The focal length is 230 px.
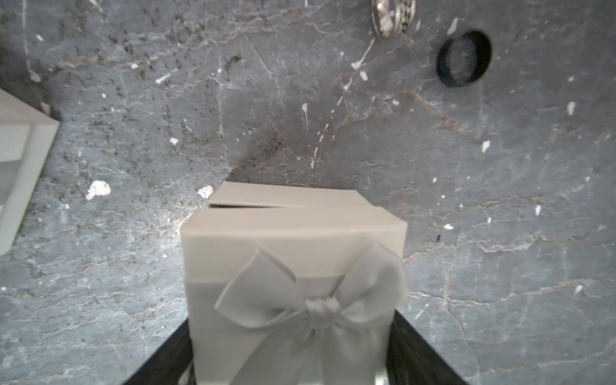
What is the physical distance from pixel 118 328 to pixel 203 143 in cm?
12.0

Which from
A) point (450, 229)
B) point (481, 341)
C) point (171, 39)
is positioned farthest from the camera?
point (481, 341)

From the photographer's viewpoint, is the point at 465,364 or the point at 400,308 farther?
the point at 465,364

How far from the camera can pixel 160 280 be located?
12.7 centimetres

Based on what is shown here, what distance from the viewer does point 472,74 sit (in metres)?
0.119

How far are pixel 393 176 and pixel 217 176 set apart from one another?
0.097 m

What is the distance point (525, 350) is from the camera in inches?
7.29

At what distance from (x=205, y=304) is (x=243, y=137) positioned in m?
0.074

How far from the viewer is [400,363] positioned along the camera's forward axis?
76 millimetres

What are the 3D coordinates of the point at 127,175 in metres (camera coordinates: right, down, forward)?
(-0.091, -0.008, 0.109)

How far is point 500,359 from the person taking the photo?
18.5cm

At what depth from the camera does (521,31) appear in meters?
0.117

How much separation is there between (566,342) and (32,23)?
14.91 inches

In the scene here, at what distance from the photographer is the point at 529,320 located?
0.578ft

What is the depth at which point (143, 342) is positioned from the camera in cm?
13.7

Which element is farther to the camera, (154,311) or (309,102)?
(154,311)

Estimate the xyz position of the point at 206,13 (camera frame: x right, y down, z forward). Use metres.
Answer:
(-0.045, -0.073, 0.096)

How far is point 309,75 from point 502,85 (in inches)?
4.10

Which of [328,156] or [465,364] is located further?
[465,364]

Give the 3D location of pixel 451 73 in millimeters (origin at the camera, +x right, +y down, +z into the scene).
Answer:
(70, -54, 112)

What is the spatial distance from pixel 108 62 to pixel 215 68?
4.6 centimetres

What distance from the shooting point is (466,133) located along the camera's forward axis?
128mm

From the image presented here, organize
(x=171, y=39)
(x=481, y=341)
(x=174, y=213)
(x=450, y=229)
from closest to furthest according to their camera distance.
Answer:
(x=171, y=39), (x=174, y=213), (x=450, y=229), (x=481, y=341)
